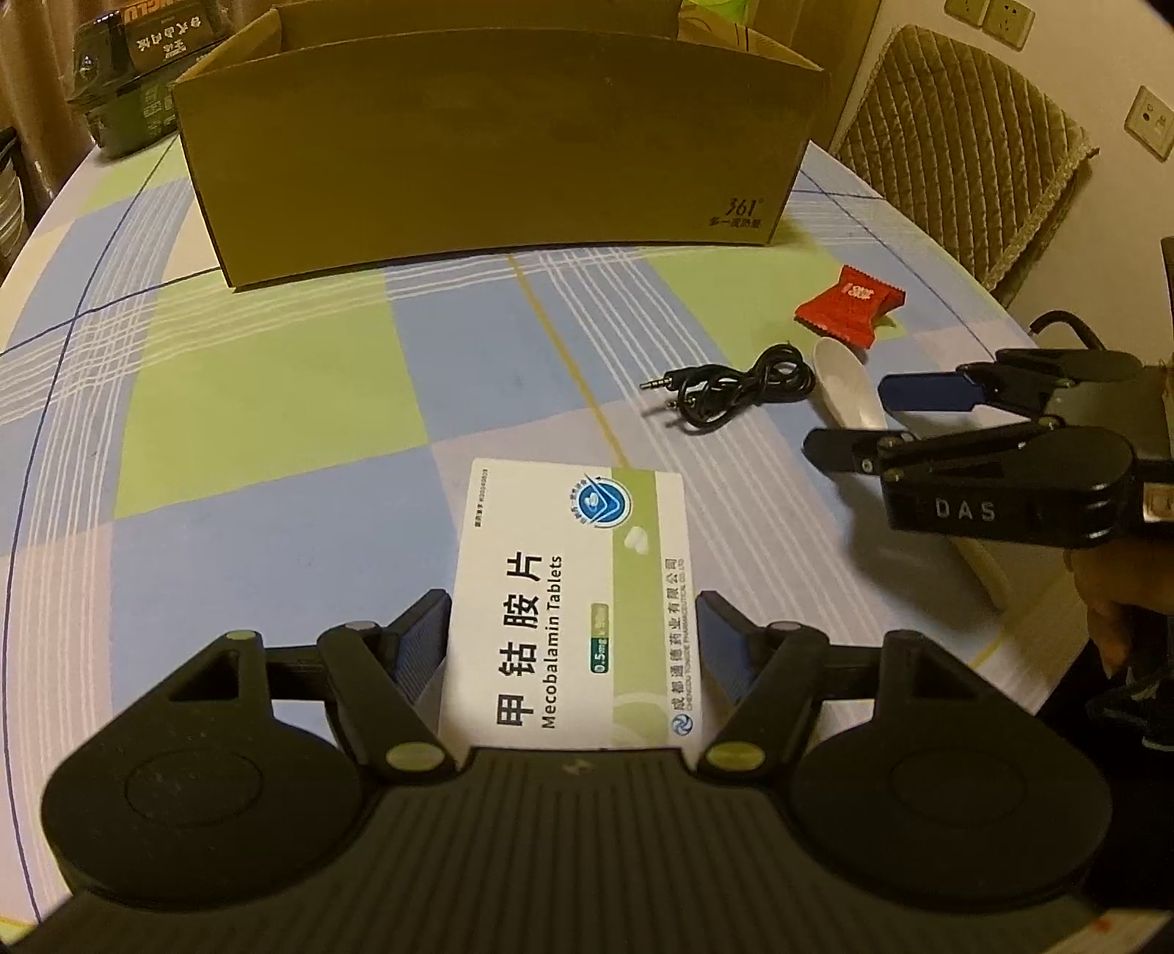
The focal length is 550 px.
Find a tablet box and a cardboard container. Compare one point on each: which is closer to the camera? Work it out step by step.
Tablet box: at (579, 529), depth ≈ 14.5 cm
Cardboard container: at (499, 147), depth ≈ 22.5 cm
Compare the depths: 14.5 < 22.5
Answer: tablet box
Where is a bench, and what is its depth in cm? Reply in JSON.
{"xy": [257, 382], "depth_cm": 21.3}
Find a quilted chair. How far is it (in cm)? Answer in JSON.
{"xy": [954, 147], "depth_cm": 59.5}
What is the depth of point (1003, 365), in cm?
18.7
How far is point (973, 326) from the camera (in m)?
0.310
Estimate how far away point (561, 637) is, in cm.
12.8
